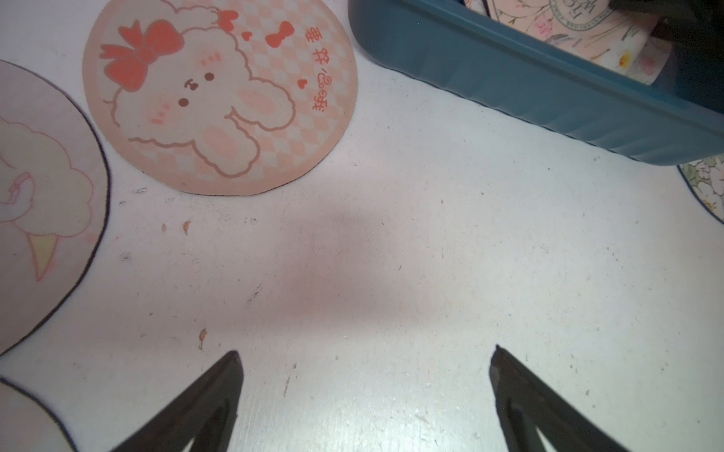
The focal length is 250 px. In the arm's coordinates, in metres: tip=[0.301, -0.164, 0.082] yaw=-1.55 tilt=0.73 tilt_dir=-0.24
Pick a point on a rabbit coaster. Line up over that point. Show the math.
Rabbit coaster: pixel (218, 94)
Spot straight below the gripper: (338, 333)
Offset right in the picture ≈ -0.086 m
Offset up in the picture ≈ 0.150 m
Picture right, in the arm's axes = (cos(yaw), sin(yaw)) = (cos(-1.55), sin(-1.55)) = (0.021, -1.000)
Picture up, in the arm's axes = (-sin(yaw), cos(yaw)) = (1.000, 0.021)
Move = offset right · picture right + offset up · picture up = -0.086 · (0.021, -1.000) + 0.150 · (1.000, 0.021) = (0.148, 0.089) m
Target = tip + move = (0.301, -0.164) + (0.148, 0.089) = (0.449, -0.075) m
Distance to move = √(0.148² + 0.089²) = 0.173 m
Lined up to begin with (within 0.02 m)? 0.173 ≥ 0.02, so no
